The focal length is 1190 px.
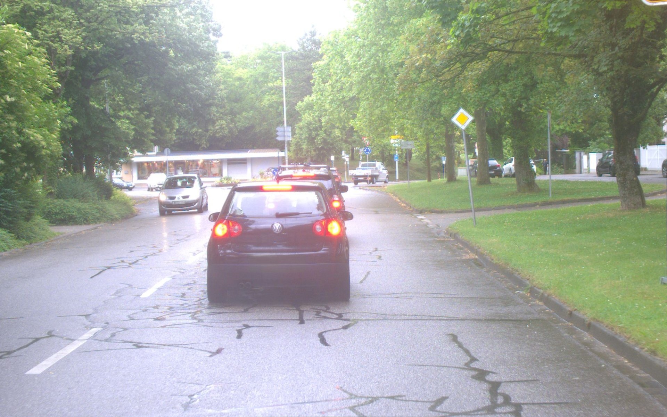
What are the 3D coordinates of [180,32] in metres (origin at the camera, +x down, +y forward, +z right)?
(-6.68, 46.50, -5.88)

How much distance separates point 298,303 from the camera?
14.5 m

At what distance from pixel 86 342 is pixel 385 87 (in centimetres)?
4562

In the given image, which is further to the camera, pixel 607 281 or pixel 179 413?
pixel 607 281

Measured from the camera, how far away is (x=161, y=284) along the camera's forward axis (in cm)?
1680

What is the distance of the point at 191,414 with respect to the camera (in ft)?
25.5

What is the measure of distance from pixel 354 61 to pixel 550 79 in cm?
2046

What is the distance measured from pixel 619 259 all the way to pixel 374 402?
985 cm

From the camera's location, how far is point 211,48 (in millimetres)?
47978

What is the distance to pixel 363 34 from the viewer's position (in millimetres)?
61479

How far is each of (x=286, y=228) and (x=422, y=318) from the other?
1975 millimetres

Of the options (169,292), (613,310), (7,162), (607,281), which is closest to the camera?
(613,310)

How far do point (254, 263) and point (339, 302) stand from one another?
1.25m

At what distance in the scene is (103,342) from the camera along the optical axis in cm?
1092

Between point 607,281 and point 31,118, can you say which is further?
point 31,118

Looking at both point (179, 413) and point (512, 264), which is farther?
point (512, 264)

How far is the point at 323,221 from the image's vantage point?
13.8m

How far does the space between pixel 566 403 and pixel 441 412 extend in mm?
932

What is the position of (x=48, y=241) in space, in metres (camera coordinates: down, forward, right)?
(0.95, 30.54, -7.24)

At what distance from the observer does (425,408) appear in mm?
7972

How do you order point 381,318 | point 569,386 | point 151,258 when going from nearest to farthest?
point 569,386 → point 381,318 → point 151,258

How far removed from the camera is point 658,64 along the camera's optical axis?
30.5 metres

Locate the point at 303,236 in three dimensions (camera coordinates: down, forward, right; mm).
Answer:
(365, 13681, -317)
